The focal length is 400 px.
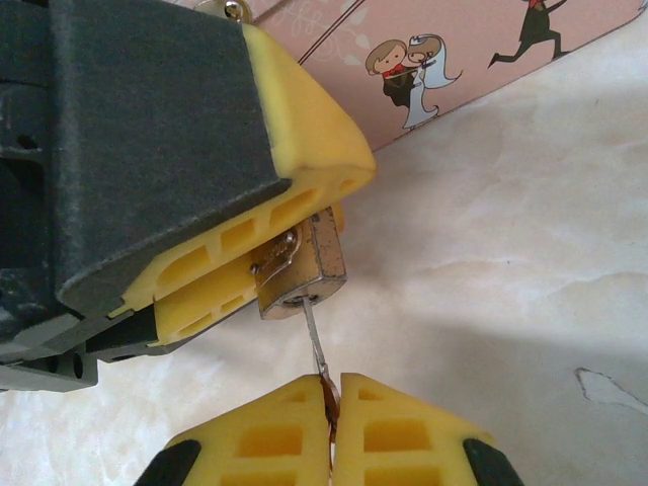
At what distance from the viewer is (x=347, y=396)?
7.9 centimetres

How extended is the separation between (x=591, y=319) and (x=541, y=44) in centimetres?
9.3

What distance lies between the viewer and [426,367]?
11.7cm

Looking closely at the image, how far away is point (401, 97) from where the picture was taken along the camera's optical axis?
0.142 meters

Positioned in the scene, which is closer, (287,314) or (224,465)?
(224,465)

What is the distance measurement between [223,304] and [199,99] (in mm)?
55

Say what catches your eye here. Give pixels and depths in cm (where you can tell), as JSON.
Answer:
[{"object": "padlock", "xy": [309, 265], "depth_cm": 9.2}, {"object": "pink tin box", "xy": [477, 41], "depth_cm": 12.8}, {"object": "key", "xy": [313, 336]}]

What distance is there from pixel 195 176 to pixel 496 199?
99mm

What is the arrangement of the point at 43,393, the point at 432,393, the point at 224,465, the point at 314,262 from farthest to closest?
1. the point at 43,393
2. the point at 432,393
3. the point at 314,262
4. the point at 224,465

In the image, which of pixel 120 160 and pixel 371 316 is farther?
pixel 371 316

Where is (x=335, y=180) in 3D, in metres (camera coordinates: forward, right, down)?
(0.087, 0.002, -0.014)

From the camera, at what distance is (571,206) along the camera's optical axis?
0.378 feet

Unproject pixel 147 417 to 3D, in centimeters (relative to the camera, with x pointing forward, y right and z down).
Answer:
(16.6, -7.5, 7.2)

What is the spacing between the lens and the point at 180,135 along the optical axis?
0.221 feet

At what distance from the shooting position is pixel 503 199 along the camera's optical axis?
127mm

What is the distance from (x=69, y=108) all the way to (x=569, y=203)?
0.125 meters

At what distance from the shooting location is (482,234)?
0.126 metres

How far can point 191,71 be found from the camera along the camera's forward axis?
0.238ft
